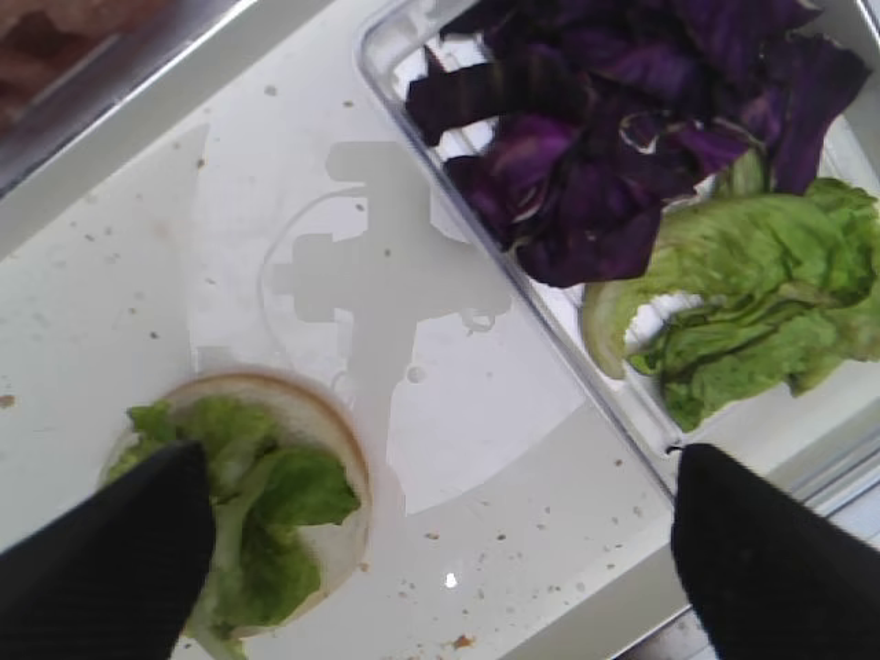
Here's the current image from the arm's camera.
If the gripper moves 9.2 cm in the direction it points, is it still short of the tray near (774, 426), or not? Reply YES or NO.
YES
Q: lateral offset of the tray near (774, 426) from the end effector's fingertips. [centimeters] Use signs: + is right.
12.7
